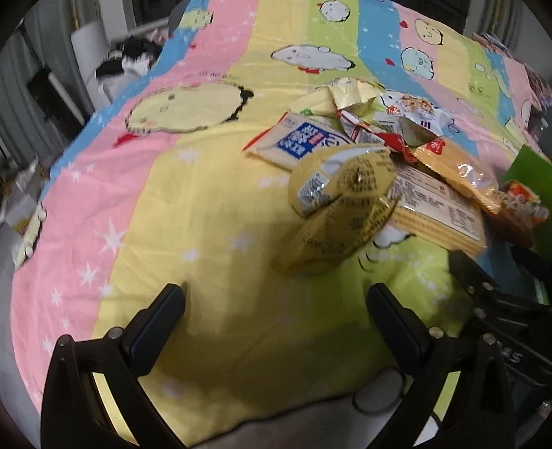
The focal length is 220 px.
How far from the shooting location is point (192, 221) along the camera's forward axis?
0.125m

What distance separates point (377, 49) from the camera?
0.353m

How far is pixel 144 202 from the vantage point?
0.128 m

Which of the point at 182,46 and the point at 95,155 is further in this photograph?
the point at 182,46

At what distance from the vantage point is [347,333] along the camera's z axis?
90 mm

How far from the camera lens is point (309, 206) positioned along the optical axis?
0.352ft

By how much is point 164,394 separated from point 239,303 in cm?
6.1

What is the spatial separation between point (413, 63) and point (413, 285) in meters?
0.568

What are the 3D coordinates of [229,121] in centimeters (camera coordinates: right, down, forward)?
(-4.3, -9.5, 18.4)

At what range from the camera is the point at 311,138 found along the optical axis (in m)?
0.154

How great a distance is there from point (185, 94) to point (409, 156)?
0.814ft

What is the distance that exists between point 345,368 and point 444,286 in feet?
0.261

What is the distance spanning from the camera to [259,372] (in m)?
0.078

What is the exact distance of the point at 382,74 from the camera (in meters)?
0.303

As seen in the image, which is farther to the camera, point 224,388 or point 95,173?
point 95,173

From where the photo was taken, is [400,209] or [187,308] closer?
[187,308]

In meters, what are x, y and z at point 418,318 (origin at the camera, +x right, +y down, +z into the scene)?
(0.057, 0.038, 0.068)
